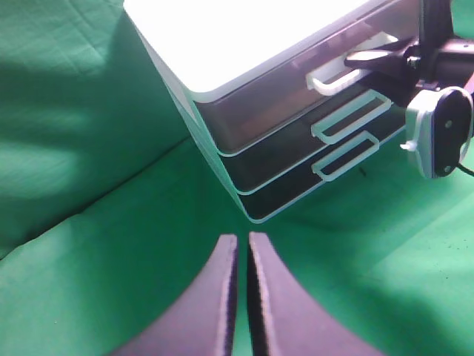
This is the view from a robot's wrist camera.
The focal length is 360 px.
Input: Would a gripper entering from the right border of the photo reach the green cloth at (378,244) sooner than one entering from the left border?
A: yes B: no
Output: A
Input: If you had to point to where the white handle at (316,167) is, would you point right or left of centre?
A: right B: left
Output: A
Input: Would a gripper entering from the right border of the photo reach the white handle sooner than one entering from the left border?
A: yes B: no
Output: A
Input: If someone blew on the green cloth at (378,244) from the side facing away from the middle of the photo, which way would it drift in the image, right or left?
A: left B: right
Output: A
